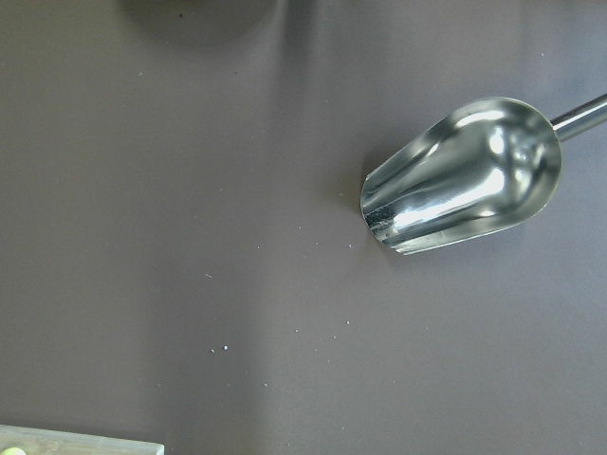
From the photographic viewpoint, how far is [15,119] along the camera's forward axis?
1.176 ft

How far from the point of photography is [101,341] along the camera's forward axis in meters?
0.359

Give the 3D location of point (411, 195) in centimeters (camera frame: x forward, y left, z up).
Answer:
(34.4, -8.3, 2.4)

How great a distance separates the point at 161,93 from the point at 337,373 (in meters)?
0.272

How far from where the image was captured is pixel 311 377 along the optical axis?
361 mm

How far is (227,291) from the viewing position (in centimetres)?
36.0

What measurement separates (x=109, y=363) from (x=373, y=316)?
0.220 m

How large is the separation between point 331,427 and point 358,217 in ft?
0.575

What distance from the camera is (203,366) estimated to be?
1.182 feet

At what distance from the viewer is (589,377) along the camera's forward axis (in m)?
0.364

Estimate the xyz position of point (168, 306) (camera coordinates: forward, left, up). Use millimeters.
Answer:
(360, 112, -66)

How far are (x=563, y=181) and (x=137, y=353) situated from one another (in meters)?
0.380

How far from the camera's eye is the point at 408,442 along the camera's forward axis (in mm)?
362

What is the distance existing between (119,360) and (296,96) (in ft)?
0.858

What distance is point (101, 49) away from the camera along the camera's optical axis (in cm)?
35.9

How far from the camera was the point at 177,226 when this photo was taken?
360mm

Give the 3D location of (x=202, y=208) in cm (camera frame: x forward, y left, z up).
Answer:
(36.0, 8.4, 1.5)
